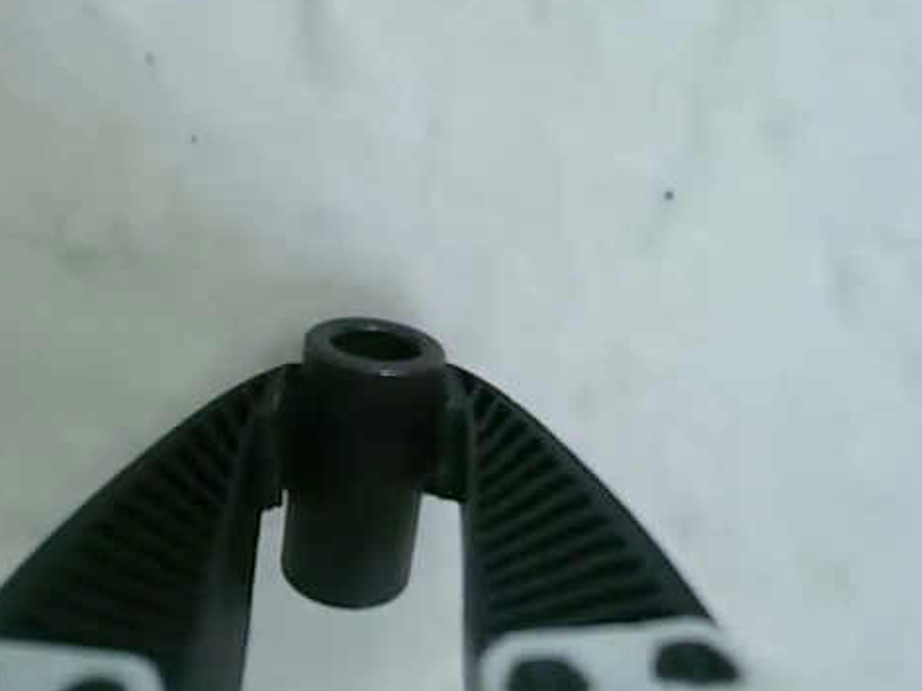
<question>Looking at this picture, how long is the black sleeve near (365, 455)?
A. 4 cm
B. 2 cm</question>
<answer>A</answer>
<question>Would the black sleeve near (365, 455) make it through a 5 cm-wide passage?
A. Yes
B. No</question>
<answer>A</answer>
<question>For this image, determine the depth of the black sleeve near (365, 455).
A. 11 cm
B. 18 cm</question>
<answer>A</answer>
